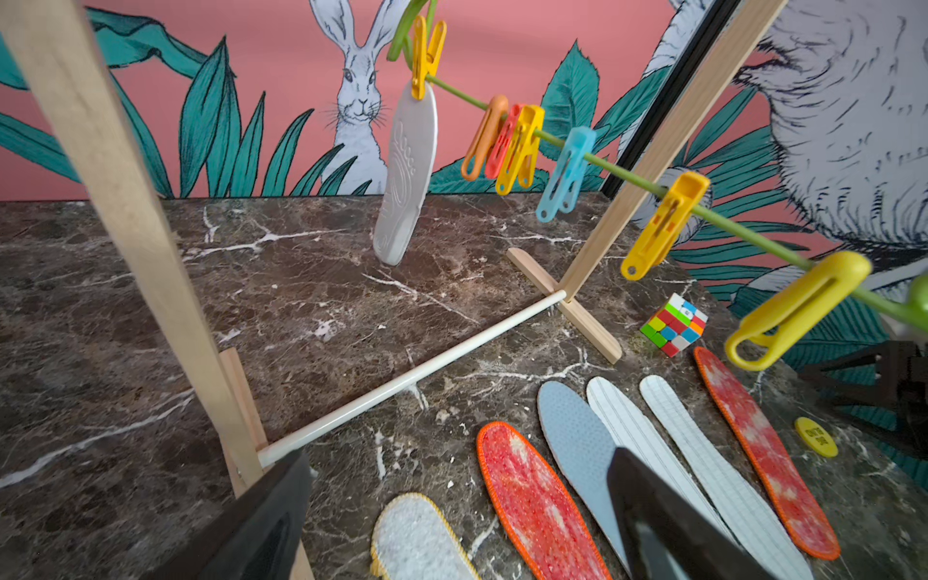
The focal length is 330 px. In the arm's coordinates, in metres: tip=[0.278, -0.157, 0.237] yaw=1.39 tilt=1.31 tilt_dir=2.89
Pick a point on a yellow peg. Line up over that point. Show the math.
Yellow peg: pixel (794, 311)
Where the gripper would land: below the image
Error right in the image ≈ 0.143 m
Error up in the image ≈ 0.060 m
Image right, in the arm's axes = (cos(yaw), sin(yaw)) = (cos(1.39), sin(1.39)) = (0.180, 0.984)
Image up, in the arm's axes = (-sin(yaw), cos(yaw)) = (-0.984, 0.180)
Move = error right × image right + error up × image up = 0.143 × (0.180, 0.984) + 0.060 × (-0.984, 0.180) = (-0.033, 0.152) m
New position = tip + move = (0.278, -0.157) + (-0.033, 0.152) = (0.245, -0.005) m
Length of the move = √((-0.033)² + 0.152²) = 0.156 m
Lined up before the move (within 0.02 m)? 0.156 ≥ 0.02, so no
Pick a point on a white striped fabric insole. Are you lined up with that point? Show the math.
White striped fabric insole: pixel (633, 431)
Where the gripper would land: below the image
Error right in the image ≈ 0.277 m
Error up in the image ≈ 0.134 m
Image right, in the arm's axes = (cos(yaw), sin(yaw)) = (cos(1.39), sin(1.39)) = (0.180, 0.984)
Image up, in the arm's axes = (-sin(yaw), cos(yaw)) = (-0.984, 0.180)
Move = error right × image right + error up × image up = 0.277 × (0.180, 0.984) + 0.134 × (-0.984, 0.180) = (-0.082, 0.297) m
New position = tip + move = (0.278, -0.157) + (-0.082, 0.297) = (0.196, 0.140) m
Length of the move = √((-0.082)² + 0.297²) = 0.308 m
Lined up (within 0.02 m)? 0.308 ≥ 0.02, so no
